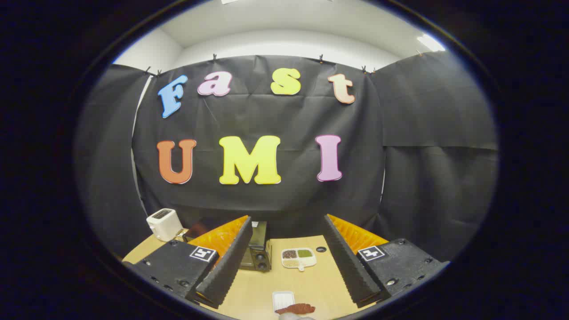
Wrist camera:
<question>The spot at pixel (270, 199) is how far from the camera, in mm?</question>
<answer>802 millimeters</answer>
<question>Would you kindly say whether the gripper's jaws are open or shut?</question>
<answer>Open</answer>
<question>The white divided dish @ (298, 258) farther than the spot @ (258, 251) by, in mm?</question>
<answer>131 millimeters</answer>
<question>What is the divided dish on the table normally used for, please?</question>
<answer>Holding different foods separately</answer>
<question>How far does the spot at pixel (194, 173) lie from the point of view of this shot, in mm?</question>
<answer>734 millimeters</answer>
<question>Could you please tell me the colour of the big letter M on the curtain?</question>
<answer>Yellow</answer>
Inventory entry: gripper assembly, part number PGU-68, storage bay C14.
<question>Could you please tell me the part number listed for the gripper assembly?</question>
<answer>PGU-68</answer>
